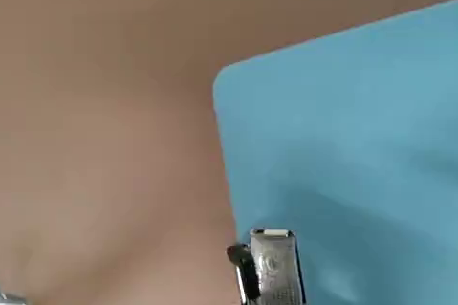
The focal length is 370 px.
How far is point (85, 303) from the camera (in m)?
0.321
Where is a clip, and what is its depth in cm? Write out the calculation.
Pixel: (277, 271)
Edge pixels: (257, 276), (299, 271)
Span in pixels = √((299 - 257)² + (276 - 271)²) = 42 px
Real span ≈ 1.5 cm
Depth = focal length · real span / span in pixels = 370 · 1.5 / 42 = 13.2 cm
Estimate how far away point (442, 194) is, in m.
0.120
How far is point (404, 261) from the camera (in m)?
0.121
